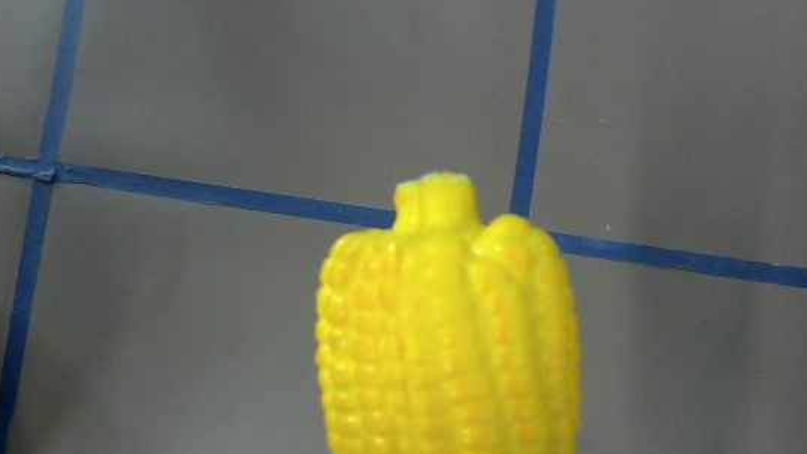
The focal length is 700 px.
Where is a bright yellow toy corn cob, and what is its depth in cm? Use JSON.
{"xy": [449, 420], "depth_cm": 11.4}
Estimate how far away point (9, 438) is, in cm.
35.2
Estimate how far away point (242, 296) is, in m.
0.351
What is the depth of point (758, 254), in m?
0.344
